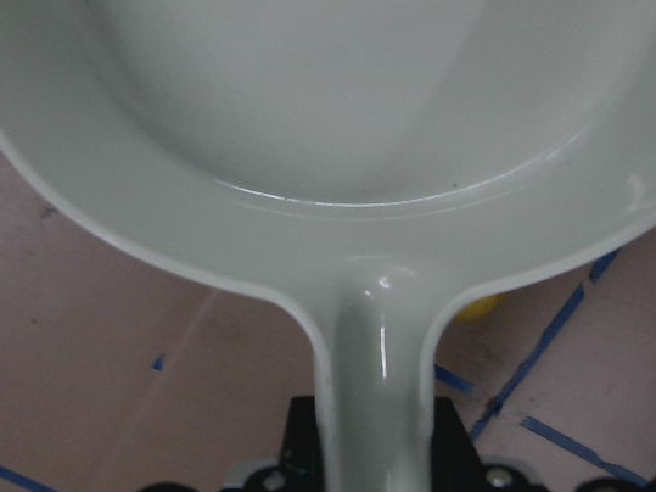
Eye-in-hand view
Tell which is farther away: the spot at pixel x=455, y=160 or the spot at pixel x=600, y=311. Format: JSON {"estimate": "spot at pixel x=600, y=311"}
Work out how far the spot at pixel x=172, y=223 is from the camera's viewpoint. Answer in cm. Format: JSON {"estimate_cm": 16.2}
Please tell me the depth of the spot at pixel x=222, y=330 as seen from the camera. Answer in cm. Format: JSON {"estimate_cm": 41.4}
camera to the spot at pixel x=71, y=244 distance pls
Answer in cm. Format: JSON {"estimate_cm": 38.9}
Range to the spot at pixel x=39, y=82 (cm)? Format: JSON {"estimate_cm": 16.4}
distance from camera to the spot at pixel x=29, y=270 (cm)? Format: JSON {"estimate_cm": 39.3}
